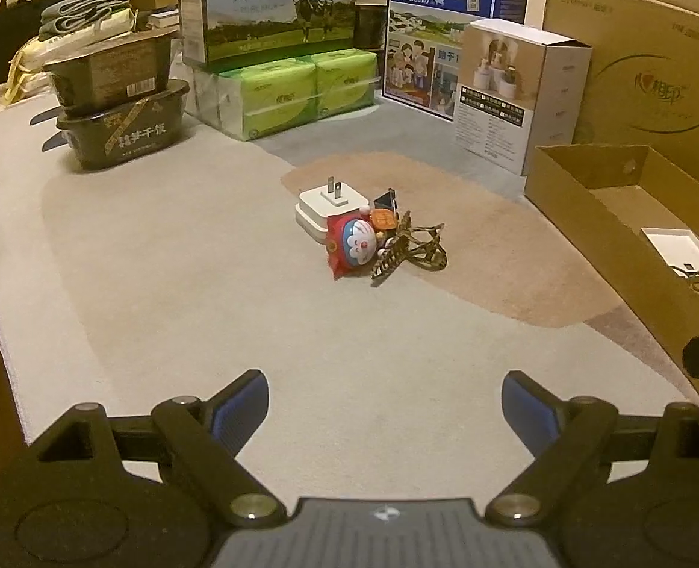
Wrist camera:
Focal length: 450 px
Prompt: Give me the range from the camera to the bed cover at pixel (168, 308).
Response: 35.4 cm

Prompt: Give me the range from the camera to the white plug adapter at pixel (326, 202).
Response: 43.0 cm

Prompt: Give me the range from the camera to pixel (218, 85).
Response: 59.1 cm

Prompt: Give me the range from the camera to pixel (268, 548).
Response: 5.3 cm

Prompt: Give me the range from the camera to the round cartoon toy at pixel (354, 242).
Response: 37.0 cm

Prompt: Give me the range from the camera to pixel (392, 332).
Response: 34.0 cm

